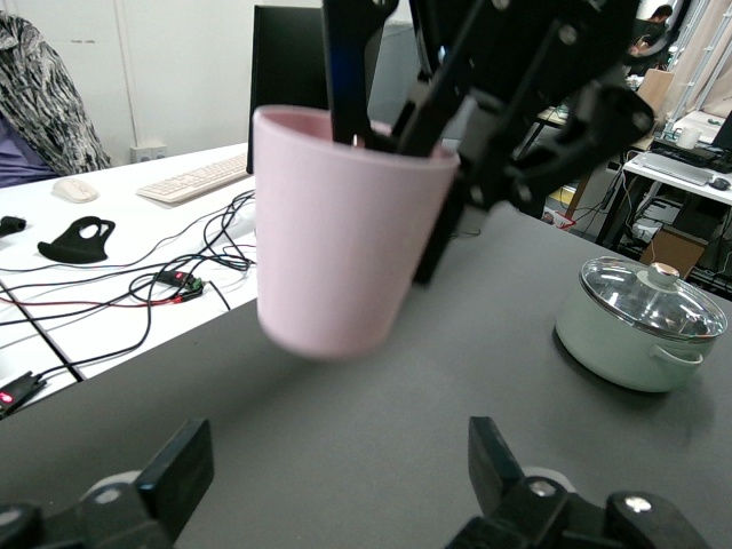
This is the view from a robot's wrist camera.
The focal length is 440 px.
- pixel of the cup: (342, 228)
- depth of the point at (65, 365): 25.4 inches.
